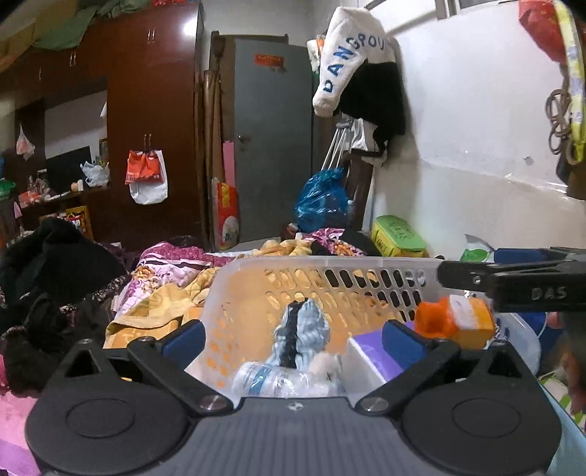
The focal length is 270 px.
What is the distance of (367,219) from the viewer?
160.6 cm

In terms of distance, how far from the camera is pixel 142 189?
1.89 m

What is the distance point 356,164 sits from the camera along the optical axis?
154.3 centimetres

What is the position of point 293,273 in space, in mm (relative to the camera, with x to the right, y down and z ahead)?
(0, 12, 295)

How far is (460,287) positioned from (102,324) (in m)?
0.96

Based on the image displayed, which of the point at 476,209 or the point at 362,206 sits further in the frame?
the point at 362,206

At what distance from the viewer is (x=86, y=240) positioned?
3.186 feet

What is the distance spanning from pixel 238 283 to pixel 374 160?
123.8cm

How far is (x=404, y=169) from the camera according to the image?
1.19 metres

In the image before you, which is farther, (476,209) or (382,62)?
(382,62)

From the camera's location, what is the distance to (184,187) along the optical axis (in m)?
2.02

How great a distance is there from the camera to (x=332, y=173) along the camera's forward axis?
5.282 ft

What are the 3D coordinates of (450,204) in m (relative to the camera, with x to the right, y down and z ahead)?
(0.612, -0.224, 0.932)

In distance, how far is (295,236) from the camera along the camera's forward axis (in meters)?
1.55

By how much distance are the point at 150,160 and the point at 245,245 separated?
1144 mm

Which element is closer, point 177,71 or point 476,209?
point 476,209

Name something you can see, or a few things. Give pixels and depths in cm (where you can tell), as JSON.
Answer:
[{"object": "clear plastic basket", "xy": [329, 262]}, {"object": "white plastic-wrapped bottle", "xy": [271, 381]}, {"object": "orange bottle", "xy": [457, 322]}, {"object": "purple box", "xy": [370, 355], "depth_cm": 22.8}]

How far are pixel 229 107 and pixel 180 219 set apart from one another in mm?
1100
